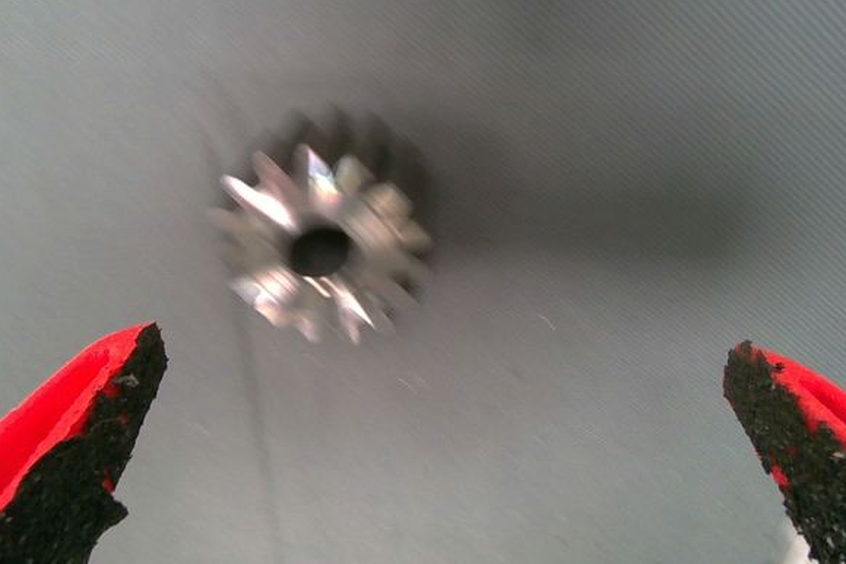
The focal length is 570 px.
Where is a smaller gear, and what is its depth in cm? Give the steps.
Location: (330, 243)
Endpoints: (233, 269), (411, 217)
Size in pixels = sqrt((411 - 233)^2 + (269 - 217)^2) = 185 px
Real size: about 3.9 cm
Distance from the camera = focal length * real size / size in pixels = 570 * 3.9 / 185 = 12.0 cm
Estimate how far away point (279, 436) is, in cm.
17.6
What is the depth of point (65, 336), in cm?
16.2
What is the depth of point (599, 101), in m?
0.120
